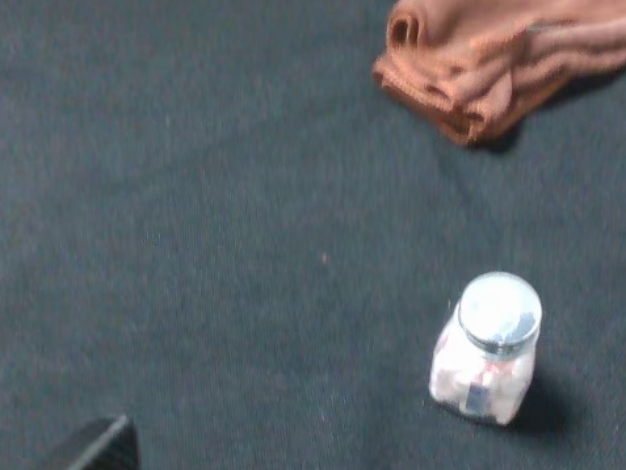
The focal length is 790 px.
**Question:** From this photo, how wide is the jar?
[A] 39 mm
[B] 9 mm
[C] 19 mm
**Answer:** A

**Question:** The jar — depth?
[A] 161 mm
[B] 301 mm
**Answer:** B

